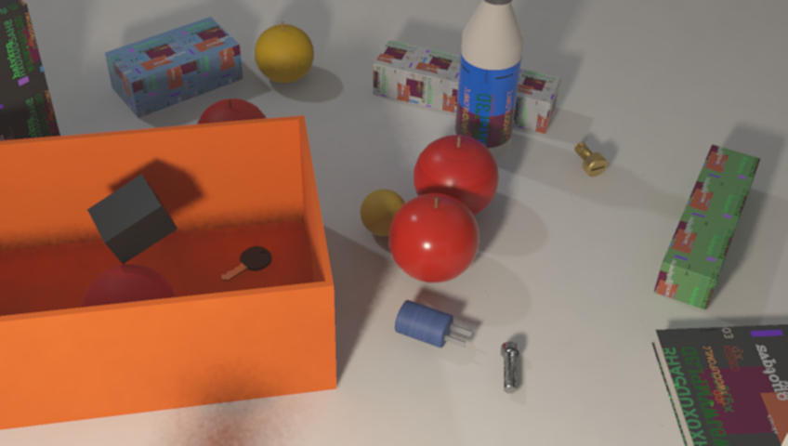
<question>Would you say the spot at column 75, row 375 sits under 50 inches away from the camera? Format: JSON</question>
<answer>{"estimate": true}</answer>
<question>Relative to the block at column 132, row 219, how far back does the box at column 174, row 66 sit? [inches] Format: JSON</question>
<answer>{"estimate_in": 9.9}</answer>
<question>What's the z-distance of the bolt at column 509, row 365 from the camera? [inches] Format: JSON</question>
<answer>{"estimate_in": 32.6}</answer>
<question>Depth estimate for the spot at column 243, row 200, please. [inches] Format: JSON</question>
<answer>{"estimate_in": 36.6}</answer>
<question>The spot at column 475, row 70 closer than the spot at column 698, row 436? Format: JSON</question>
<answer>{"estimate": false}</answer>
<question>i need the depth for the spot at column 755, row 373
[inches] Format: JSON</question>
<answer>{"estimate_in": 32.3}</answer>
<question>Range to the spot at column 149, row 121? [inches] Format: JSON</question>
<answer>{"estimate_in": 41.8}</answer>
<question>Quick one: depth of the spot at column 147, row 50? [inches] Format: JSON</question>
<answer>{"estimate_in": 42.3}</answer>
